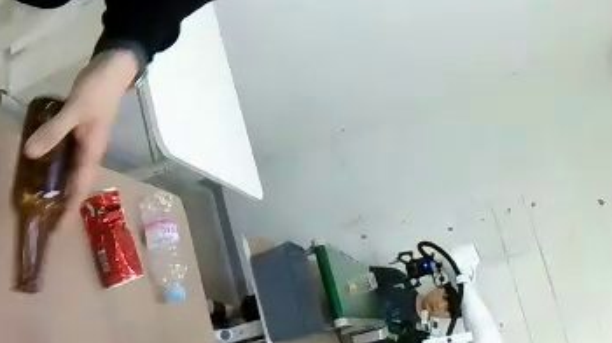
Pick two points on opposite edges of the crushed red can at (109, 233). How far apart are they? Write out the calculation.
Actual size ≈ 12.4 cm
Endpoints: (97, 192), (125, 283)
Apparent size = √((125 − 97)² + (283 − 192)²) = 95 px
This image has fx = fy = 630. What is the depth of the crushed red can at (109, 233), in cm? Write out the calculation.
Distance from the camera = focal length × actual size ÷ apparent size = 630 × 12.4 ÷ 95 = 82.2 cm
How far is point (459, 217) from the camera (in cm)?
367.7
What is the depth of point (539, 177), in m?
3.525
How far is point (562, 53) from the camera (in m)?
3.189
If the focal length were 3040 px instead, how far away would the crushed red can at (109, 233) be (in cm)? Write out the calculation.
Distance from the camera = focal length × actual size ÷ apparent size = 3040 × 12.4 ÷ 95 = 396.8 cm
